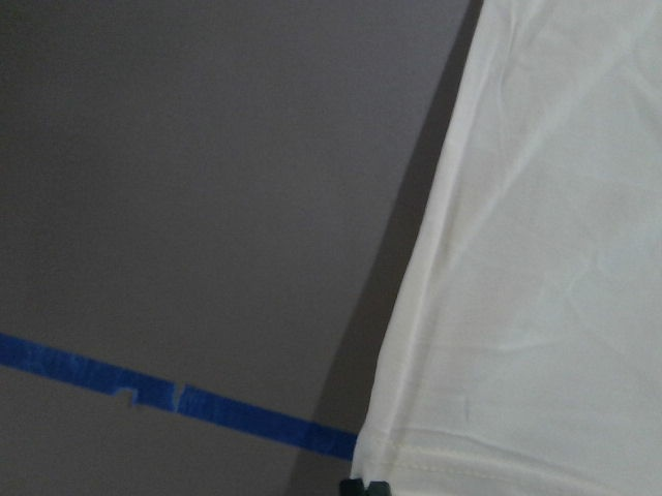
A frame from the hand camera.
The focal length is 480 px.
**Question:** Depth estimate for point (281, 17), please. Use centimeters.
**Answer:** 17.6 cm

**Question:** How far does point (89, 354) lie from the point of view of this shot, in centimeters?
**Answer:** 16.2 cm

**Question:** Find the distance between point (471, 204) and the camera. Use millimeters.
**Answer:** 184 mm

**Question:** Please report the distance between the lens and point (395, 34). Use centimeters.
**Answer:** 18.3 cm

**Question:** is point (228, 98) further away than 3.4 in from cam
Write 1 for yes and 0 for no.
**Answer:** 1

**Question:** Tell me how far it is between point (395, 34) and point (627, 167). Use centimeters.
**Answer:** 10.9 cm

